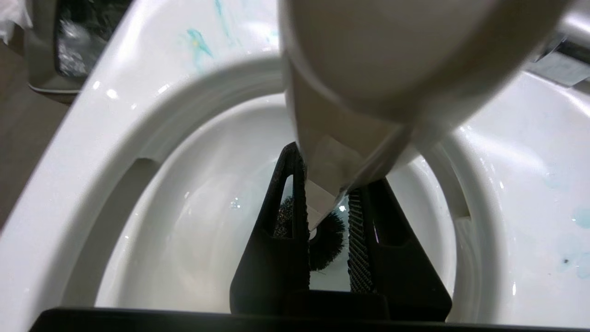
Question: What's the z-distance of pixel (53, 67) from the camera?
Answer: 381 millimetres.

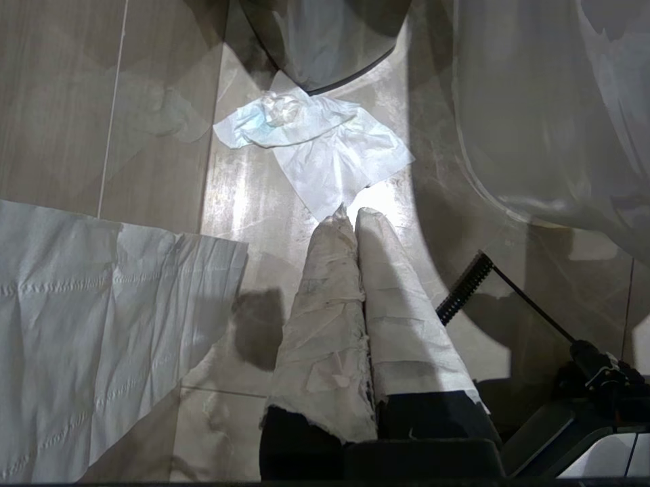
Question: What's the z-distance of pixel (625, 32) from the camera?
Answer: 240 millimetres.

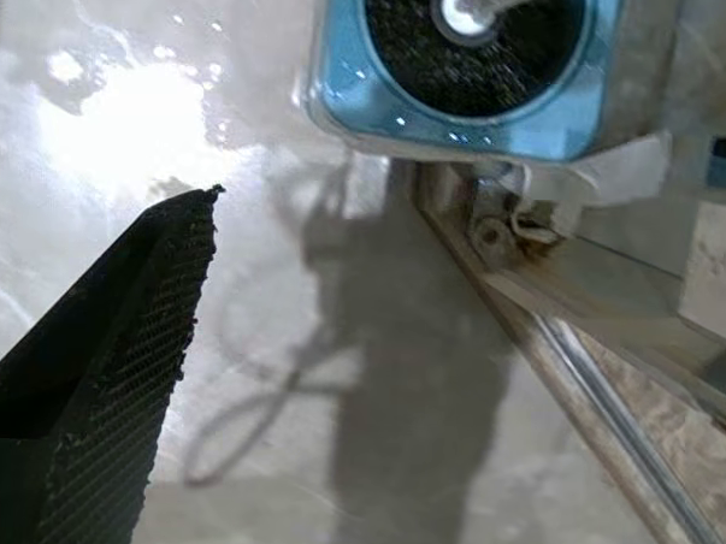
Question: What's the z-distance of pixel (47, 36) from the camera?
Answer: 414 millimetres.

